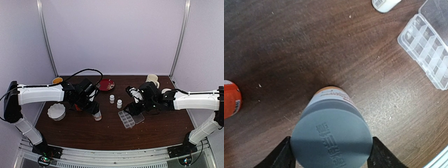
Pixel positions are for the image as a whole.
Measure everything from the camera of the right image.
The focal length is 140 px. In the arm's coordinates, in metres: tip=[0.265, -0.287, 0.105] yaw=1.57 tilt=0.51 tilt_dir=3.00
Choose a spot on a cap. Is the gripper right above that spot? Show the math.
Cap: at (332, 134)
Going straight down, the gripper lands at: (331, 144)
Gap right in the picture ~ 0.000 m
Gap up in the picture ~ 0.015 m
Picture right, in the arm's axes = (cos(yaw), sin(yaw)) = (cos(1.57), sin(1.57)) = (0.001, 1.000)
Picture up, in the arm's axes = (-sin(yaw), cos(yaw)) = (-1.000, 0.001)
Move = gap right * picture right + gap up * picture up = 0.000 * (0.001, 1.000) + 0.015 * (-1.000, 0.001) = (-0.015, 0.000) m
Target = tip + move = (0.265, -0.287) + (-0.015, 0.000) = (0.250, -0.287) m
Distance to move = sqrt((-0.015)**2 + 0.000**2) = 0.015 m
Lined up (within 0.02 m)? 0.015 < 0.02, so yes
